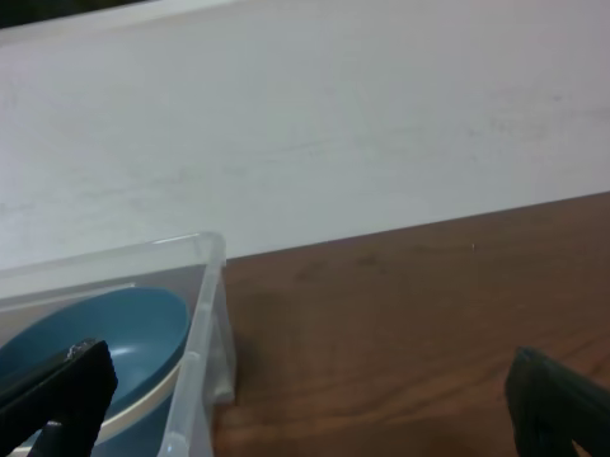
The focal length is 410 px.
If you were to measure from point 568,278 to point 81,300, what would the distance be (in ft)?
1.681

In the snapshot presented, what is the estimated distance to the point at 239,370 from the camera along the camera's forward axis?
41.4 centimetres

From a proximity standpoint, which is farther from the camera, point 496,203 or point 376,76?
point 496,203

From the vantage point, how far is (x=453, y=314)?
438mm

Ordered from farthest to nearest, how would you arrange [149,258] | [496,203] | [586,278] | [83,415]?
1. [496,203]
2. [586,278]
3. [149,258]
4. [83,415]

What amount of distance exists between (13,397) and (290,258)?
55.4 centimetres

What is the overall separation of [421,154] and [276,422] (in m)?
0.429

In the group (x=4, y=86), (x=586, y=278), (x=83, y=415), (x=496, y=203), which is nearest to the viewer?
(x=83, y=415)

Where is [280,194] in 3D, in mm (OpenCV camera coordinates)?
(-37, -51, 620)

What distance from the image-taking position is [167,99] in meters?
0.561

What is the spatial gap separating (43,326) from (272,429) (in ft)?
0.738

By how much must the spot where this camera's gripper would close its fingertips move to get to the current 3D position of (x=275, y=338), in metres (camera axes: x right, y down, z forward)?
(-0.032, 0.086, 0.358)

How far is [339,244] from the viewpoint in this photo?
2.104ft

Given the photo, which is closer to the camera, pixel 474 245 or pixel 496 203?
pixel 474 245

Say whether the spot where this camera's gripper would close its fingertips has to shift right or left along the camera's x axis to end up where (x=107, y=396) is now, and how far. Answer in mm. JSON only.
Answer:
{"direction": "left", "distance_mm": 46}

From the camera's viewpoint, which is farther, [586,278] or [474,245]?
[474,245]

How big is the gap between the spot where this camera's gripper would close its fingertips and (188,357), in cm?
15.9

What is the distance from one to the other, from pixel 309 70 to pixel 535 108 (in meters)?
0.336

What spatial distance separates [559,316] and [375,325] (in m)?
0.181

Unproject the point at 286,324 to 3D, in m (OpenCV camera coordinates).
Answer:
(-0.021, 0.109, 0.471)

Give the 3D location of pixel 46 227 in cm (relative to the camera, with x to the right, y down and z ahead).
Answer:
(-39.3, -0.1, 62.2)

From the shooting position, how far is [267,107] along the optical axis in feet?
1.873

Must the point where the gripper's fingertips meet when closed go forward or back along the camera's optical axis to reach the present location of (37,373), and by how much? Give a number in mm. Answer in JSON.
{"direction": "back", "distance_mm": 17}

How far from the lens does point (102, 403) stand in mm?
94

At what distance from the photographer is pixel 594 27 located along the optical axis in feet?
1.852

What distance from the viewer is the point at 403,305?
0.468 metres

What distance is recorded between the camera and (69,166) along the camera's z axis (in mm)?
590
